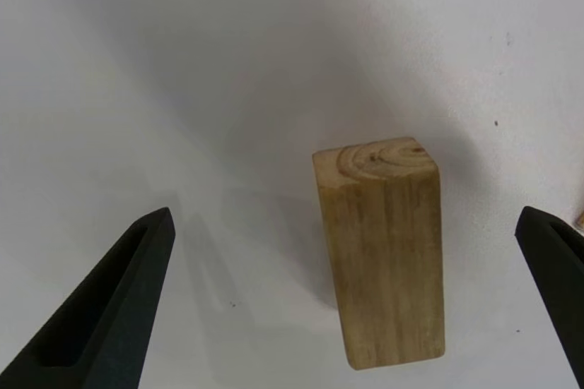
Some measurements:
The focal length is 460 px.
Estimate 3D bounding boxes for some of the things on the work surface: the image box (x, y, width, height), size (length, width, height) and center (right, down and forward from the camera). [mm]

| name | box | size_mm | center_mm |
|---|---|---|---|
| rectangular wooden block | [313, 138, 132, 232] | [62, 31, 30] | [26, 17, 136] |

